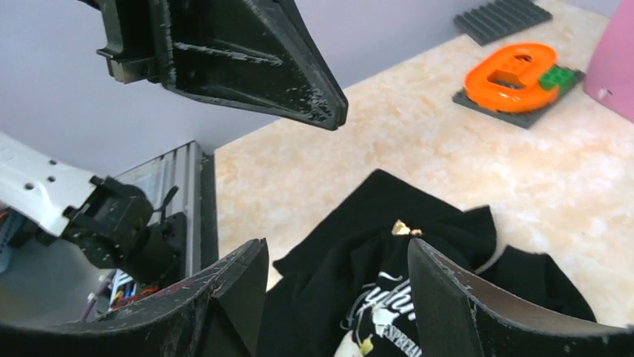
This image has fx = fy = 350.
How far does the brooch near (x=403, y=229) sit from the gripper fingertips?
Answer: About 24.8 cm.
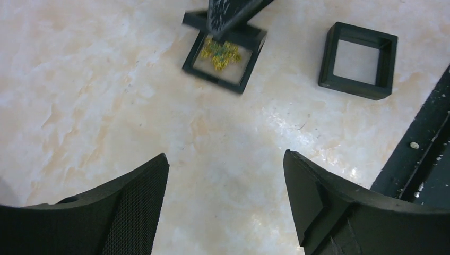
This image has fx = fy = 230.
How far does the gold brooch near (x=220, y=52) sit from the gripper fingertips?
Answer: About 14.2 cm.
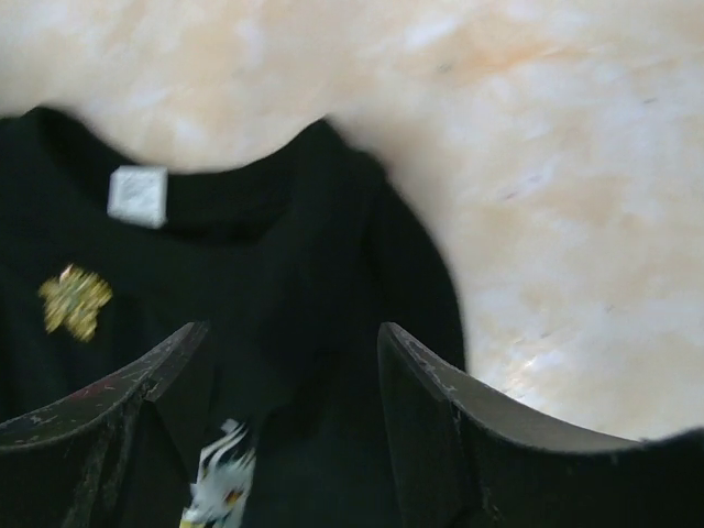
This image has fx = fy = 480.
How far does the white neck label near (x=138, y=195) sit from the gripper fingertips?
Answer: About 13.5 cm.
